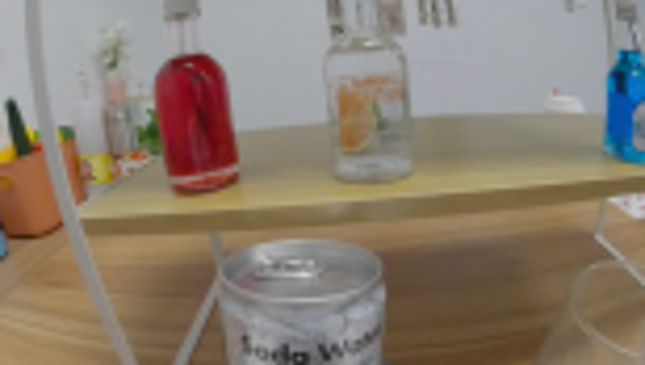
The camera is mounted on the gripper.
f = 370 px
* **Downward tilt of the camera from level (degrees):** 18
